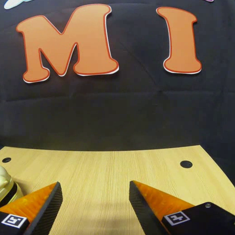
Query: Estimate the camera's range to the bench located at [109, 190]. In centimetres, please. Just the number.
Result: 42.2
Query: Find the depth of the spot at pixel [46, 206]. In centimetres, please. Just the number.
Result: 8.7
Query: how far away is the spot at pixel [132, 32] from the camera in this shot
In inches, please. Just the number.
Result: 15.7
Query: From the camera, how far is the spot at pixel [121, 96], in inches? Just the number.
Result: 20.0
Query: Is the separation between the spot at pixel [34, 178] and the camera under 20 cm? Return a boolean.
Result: false
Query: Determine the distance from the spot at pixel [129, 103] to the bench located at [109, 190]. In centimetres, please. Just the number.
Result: 34.5
